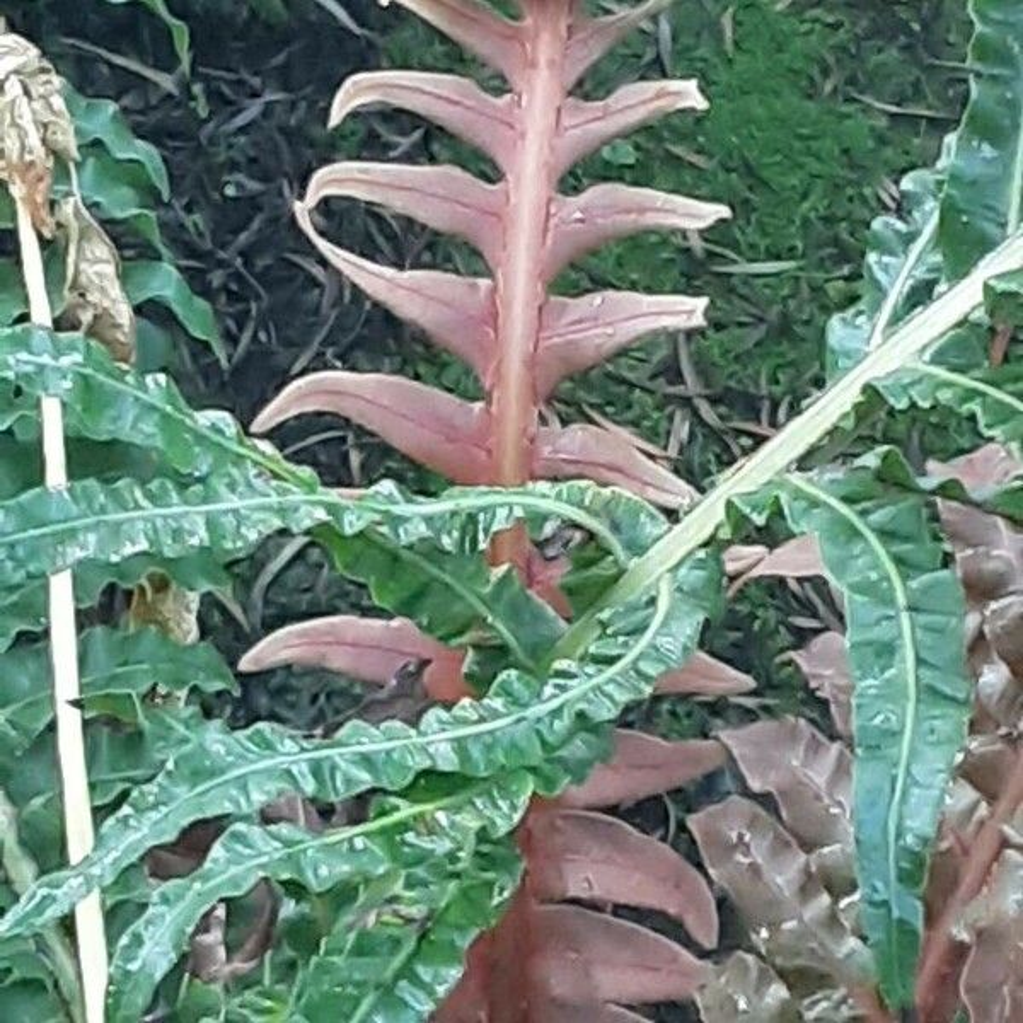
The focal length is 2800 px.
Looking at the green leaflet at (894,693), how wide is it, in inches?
My estimate is 0.8 in.
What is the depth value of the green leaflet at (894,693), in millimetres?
Estimated at 518 mm.
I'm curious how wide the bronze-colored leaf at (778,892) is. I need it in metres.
0.020 m wide.
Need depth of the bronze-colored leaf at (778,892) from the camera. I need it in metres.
It's about 0.648 m away.
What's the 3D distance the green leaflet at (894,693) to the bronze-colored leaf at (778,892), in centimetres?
My estimate is 14.2 cm.
